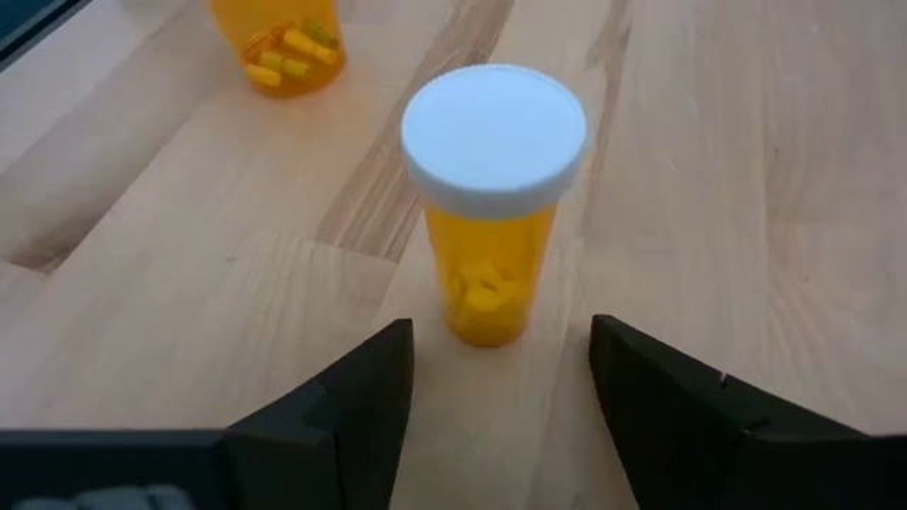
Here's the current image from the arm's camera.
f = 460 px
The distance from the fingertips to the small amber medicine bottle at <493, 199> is 6 centimetres.
